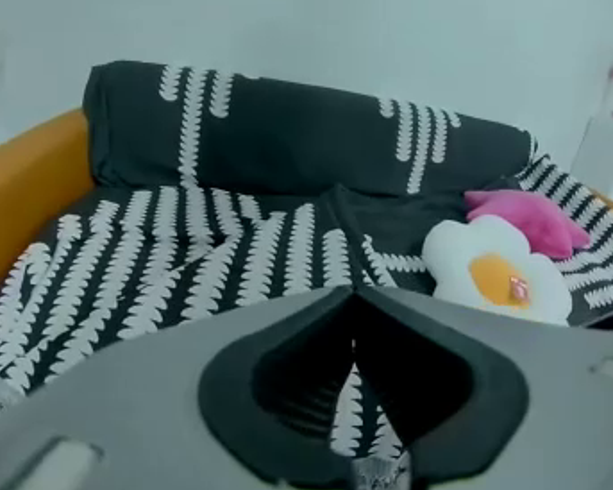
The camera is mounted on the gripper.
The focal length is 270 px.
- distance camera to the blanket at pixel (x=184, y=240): 49.7 cm
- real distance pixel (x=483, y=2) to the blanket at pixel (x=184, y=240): 106.6 cm
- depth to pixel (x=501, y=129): 77.8 cm
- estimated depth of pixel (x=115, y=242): 46.4 cm
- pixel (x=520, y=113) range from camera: 78.4 cm
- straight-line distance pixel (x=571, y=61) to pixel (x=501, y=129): 55.7 cm
